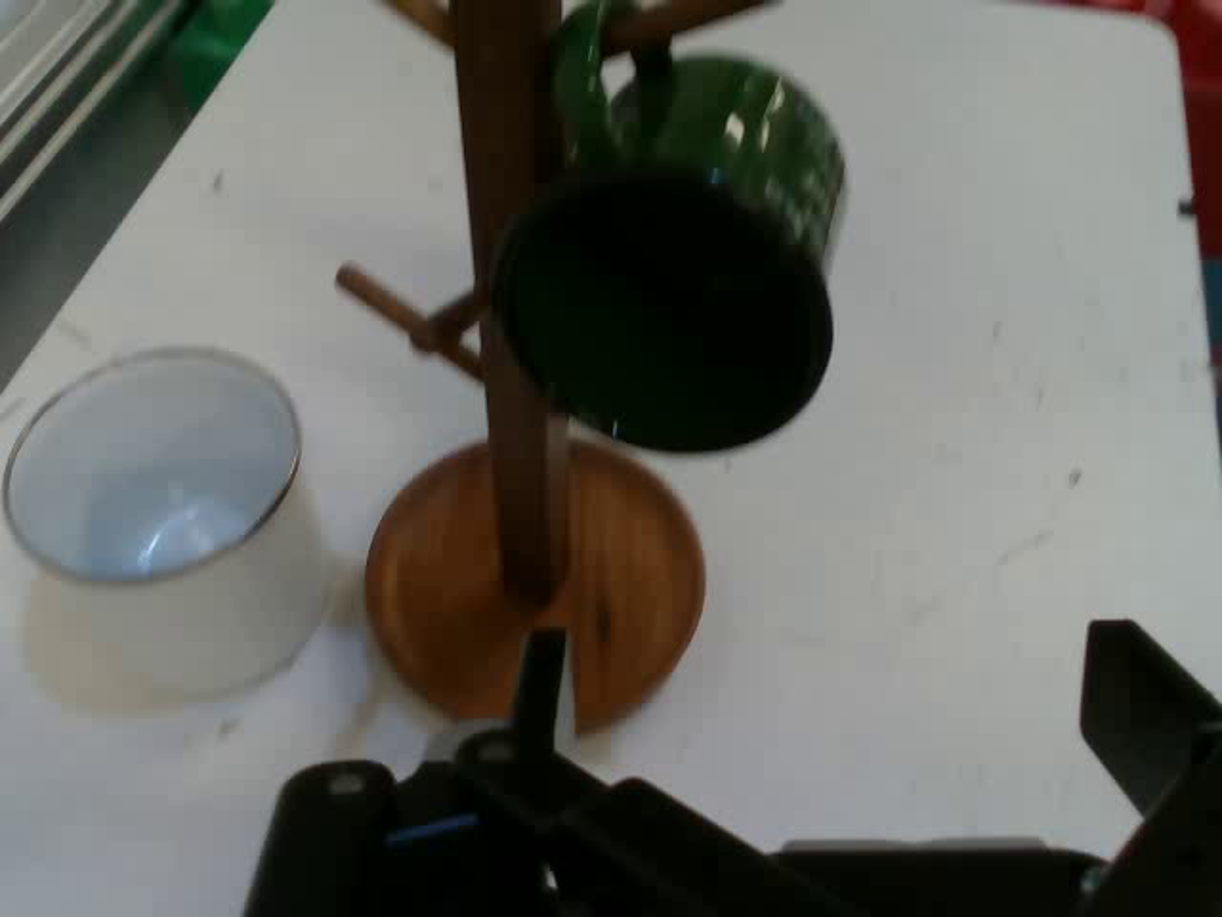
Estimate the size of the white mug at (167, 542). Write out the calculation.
Physical size: about 14.3 cm
Opposite edges: (129, 357), (198, 692)
Apparent size = sqrt((198 - 129)^2 + (692 - 357)^2) = 342 px
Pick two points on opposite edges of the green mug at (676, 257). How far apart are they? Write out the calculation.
Physical size: about 10.9 cm
Opposite edges: (627, 440), (730, 60)
Apparent size = sqrt((730 - 627)^2 + (440 - 60)^2) = 394 px
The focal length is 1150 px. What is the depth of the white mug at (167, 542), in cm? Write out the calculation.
Distance from the camera = focal length * physical size / apparent size = 1150 * 14.3 / 342 = 48.1 cm
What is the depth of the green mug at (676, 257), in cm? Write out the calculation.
Distance from the camera = focal length * physical size / apparent size = 1150 * 10.9 / 394 = 31.8 cm
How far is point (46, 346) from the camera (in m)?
0.625
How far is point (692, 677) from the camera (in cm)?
50.3
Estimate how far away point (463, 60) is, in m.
0.283
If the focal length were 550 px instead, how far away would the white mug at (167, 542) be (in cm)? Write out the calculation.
Distance from the camera = focal length * physical size / apparent size = 550 * 14.3 / 342 = 23.0 cm
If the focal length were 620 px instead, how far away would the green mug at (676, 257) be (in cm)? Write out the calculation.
Distance from the camera = focal length * physical size / apparent size = 620 * 10.9 / 394 = 17.2 cm
